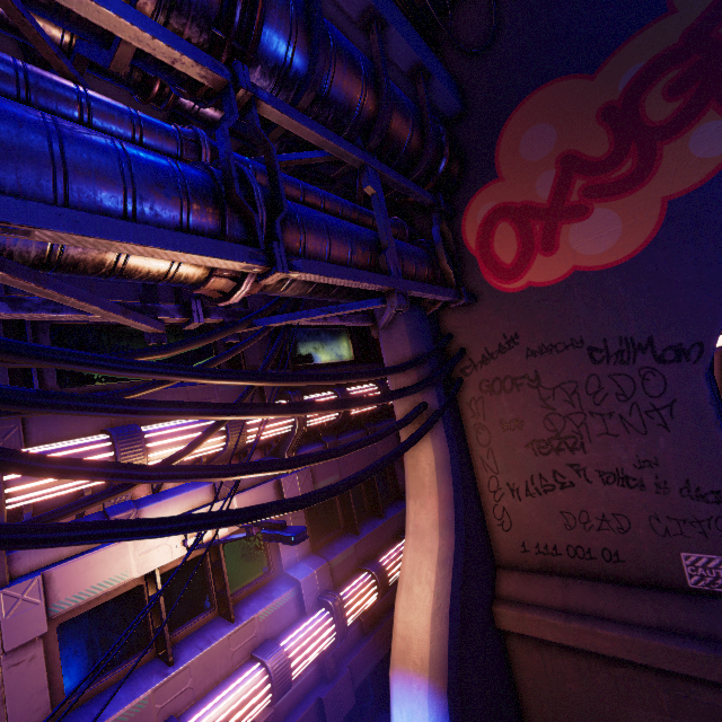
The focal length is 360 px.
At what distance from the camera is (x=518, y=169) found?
307 inches

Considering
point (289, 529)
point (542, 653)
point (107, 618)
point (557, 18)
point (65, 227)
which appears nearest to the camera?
point (65, 227)

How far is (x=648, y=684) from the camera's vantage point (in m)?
6.60

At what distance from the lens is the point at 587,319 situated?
23.6 ft

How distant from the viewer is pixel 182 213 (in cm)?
359

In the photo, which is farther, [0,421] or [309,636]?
[309,636]

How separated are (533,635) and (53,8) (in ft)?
39.1

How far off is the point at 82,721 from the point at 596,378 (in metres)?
10.1

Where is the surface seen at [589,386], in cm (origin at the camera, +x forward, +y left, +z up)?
(724, -458, -51)

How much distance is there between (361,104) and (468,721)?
10810mm

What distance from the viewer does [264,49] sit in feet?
14.4

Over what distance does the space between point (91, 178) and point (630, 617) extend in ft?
33.9

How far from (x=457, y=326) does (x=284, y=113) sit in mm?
5903

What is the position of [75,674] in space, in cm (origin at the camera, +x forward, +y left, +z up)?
(558, 442, -484)

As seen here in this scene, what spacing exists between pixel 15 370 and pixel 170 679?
5.57 m

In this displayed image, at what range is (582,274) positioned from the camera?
719cm

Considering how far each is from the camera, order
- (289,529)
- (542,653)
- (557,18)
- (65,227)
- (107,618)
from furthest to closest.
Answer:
(542,653) > (557,18) > (107,618) > (289,529) > (65,227)

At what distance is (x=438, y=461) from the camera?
759cm

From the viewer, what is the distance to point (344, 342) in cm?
1215

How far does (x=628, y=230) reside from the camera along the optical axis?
6.69 metres

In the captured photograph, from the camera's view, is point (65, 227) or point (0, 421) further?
point (0, 421)

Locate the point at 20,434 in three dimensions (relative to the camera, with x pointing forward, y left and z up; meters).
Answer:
(5.09, 4.79, -1.04)
